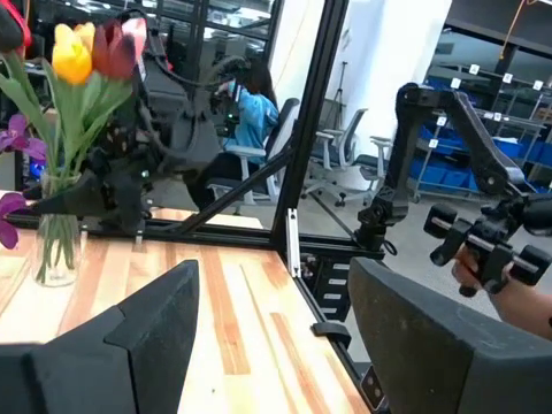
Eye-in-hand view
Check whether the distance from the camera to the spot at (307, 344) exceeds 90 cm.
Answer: No
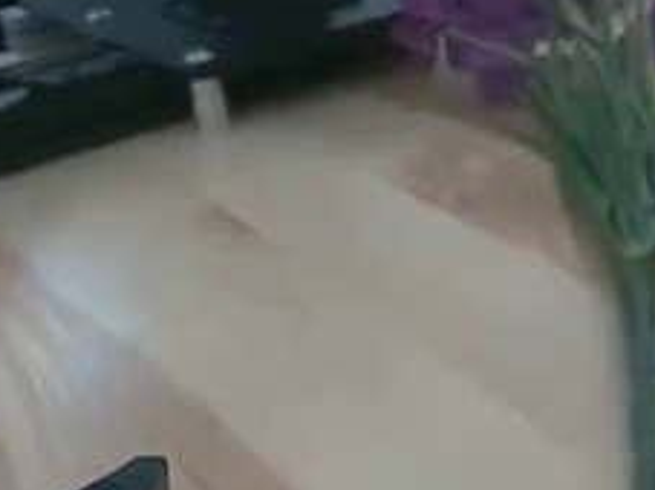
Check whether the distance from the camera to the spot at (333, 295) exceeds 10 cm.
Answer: Yes
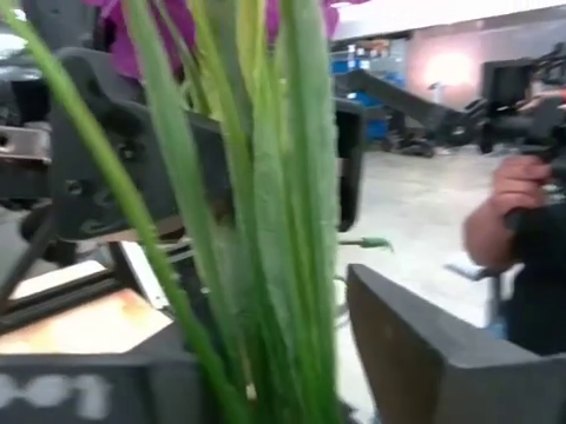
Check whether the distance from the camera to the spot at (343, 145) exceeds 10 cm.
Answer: Yes
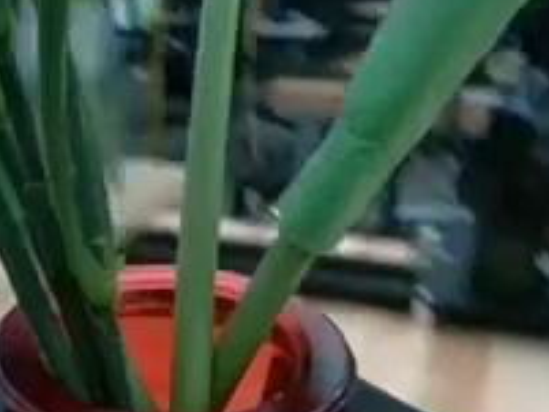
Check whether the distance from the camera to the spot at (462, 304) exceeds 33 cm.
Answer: Yes
